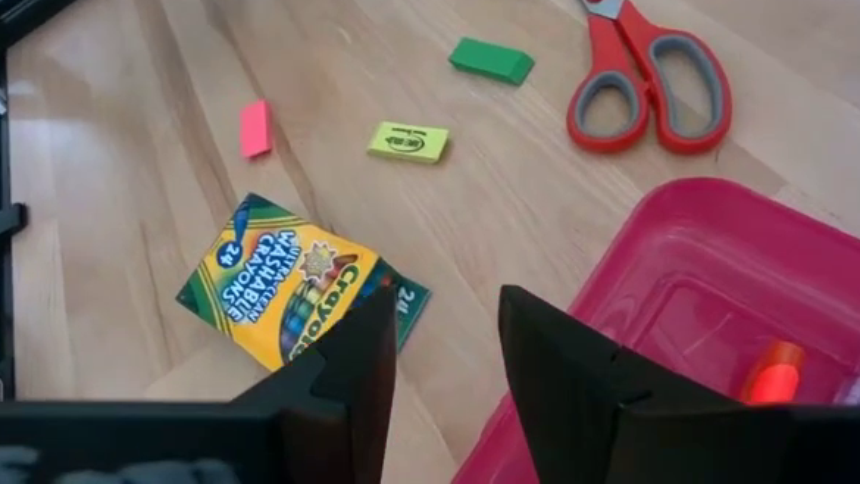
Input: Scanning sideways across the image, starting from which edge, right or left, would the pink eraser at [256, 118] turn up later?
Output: Right
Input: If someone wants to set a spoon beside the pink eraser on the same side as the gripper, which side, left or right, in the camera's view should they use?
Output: Right
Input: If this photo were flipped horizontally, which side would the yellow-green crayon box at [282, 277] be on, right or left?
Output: Right
